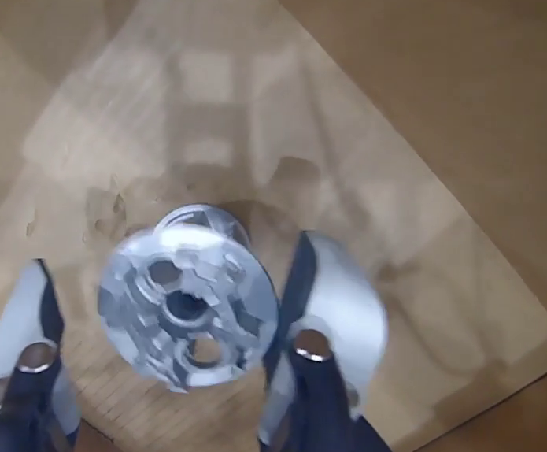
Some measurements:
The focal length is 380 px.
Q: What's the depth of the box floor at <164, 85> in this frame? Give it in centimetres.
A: Approximately 15.3 cm.
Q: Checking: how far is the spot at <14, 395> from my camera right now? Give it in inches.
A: About 2.7 in from the camera.
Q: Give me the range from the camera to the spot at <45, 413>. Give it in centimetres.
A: The spot at <45, 413> sits about 6.9 cm away.
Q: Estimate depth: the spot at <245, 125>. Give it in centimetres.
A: It's 16.1 cm away.
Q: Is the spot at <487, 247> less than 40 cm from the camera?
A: Yep.
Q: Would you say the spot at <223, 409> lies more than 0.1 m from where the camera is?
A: Yep.
